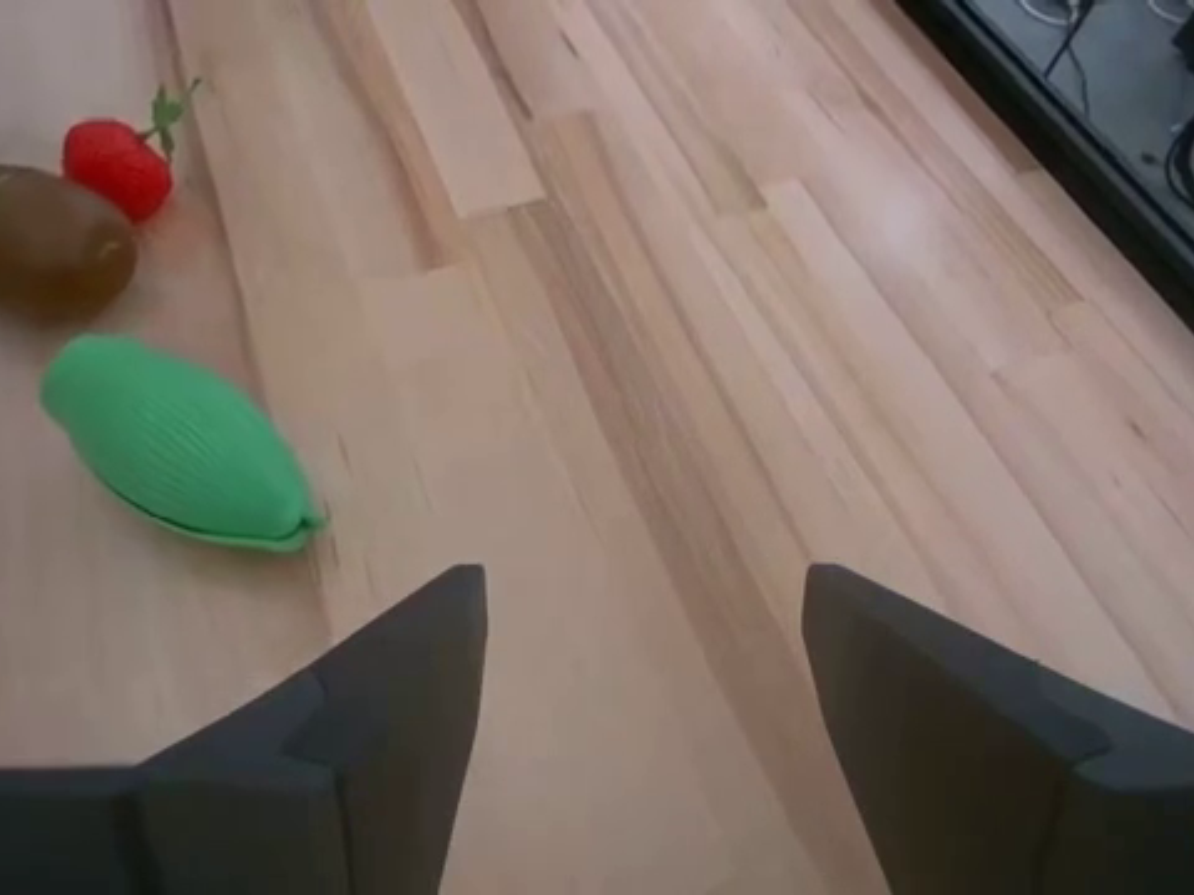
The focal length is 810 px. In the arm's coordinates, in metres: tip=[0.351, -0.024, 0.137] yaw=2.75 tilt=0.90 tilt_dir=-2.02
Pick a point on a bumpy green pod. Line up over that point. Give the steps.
Bumpy green pod: at (180, 446)
Going straight down, the gripper lands at: (575, 777)
Gap right in the picture: about -0.120 m
Gap up in the picture: about 0.084 m
Picture right, in the arm's axes = (cos(yaw), sin(yaw)) = (cos(2.75), sin(2.75)) = (-0.924, 0.382)
Picture up, in the arm's axes = (-sin(yaw), cos(yaw)) = (-0.382, -0.924)
Move = gap right * picture right + gap up * picture up = -0.120 * (-0.924, 0.382) + 0.084 * (-0.382, -0.924) = (0.079, -0.123) m
Target = tip + move = (0.351, -0.024) + (0.079, -0.123) = (0.430, -0.147) m
Distance to move = sqrt(0.079^2 + (-0.123)^2) = 0.146 m
Lined up before moving (within 0.02 m)? 0.146 >= 0.02, so no
